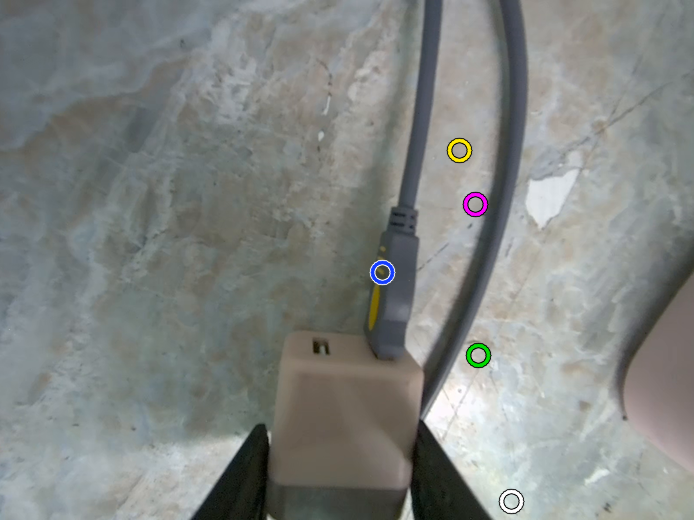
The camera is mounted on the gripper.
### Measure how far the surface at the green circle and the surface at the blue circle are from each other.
About 5.4 cm.

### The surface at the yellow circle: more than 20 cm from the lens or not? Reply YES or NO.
NO

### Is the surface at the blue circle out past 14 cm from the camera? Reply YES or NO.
NO

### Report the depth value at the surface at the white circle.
It's 12.0 cm away.

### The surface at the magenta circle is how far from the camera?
It's 10.2 cm away.

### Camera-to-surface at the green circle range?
It's roughly 10.9 cm from the lens.

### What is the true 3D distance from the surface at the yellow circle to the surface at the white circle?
Looks like 13.2 cm.

